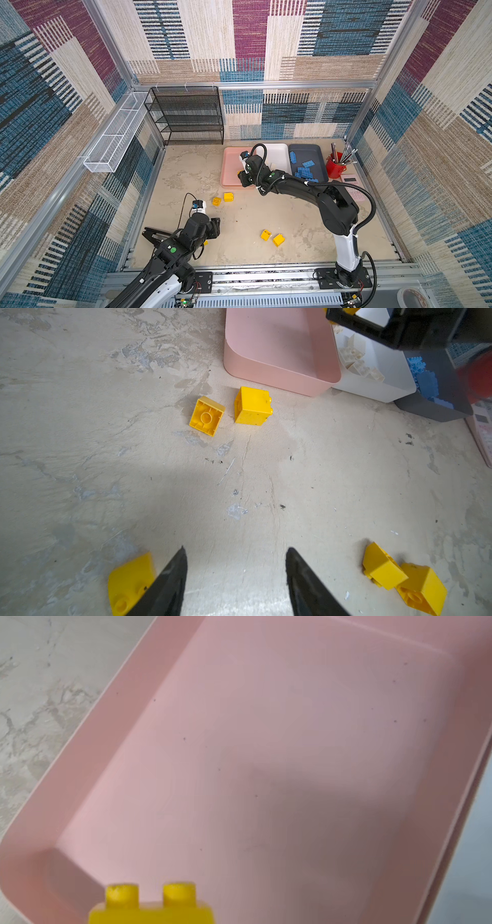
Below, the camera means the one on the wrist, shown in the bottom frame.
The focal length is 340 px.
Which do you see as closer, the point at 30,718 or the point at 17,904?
the point at 17,904

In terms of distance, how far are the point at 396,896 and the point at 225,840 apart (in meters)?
0.084

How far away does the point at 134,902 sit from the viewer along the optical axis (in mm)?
87

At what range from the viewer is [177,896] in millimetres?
91

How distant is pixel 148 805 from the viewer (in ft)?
0.687

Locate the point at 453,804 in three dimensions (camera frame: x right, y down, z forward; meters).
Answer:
(0.088, 0.015, 0.183)

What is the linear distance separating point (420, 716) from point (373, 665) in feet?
0.138

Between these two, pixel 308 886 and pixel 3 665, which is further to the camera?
pixel 3 665

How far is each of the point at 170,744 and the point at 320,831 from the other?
10.4 cm

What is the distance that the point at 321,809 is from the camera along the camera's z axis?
0.216m

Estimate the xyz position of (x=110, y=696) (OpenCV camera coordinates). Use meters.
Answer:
(-0.083, -0.043, 0.199)

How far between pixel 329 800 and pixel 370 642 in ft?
0.364

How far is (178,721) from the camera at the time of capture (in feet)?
0.766

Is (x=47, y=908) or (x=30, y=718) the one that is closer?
(x=47, y=908)

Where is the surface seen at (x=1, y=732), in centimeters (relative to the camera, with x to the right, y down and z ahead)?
(-18.6, -2.8, 22.6)

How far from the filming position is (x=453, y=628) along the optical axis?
0.250m

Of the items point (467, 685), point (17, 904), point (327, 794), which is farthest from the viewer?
point (467, 685)

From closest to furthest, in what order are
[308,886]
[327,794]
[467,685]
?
[308,886]
[327,794]
[467,685]

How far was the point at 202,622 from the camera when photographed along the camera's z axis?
0.877ft

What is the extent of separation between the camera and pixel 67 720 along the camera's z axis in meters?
0.233

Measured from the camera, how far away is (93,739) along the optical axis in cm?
19.7

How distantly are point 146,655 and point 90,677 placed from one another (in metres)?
0.063
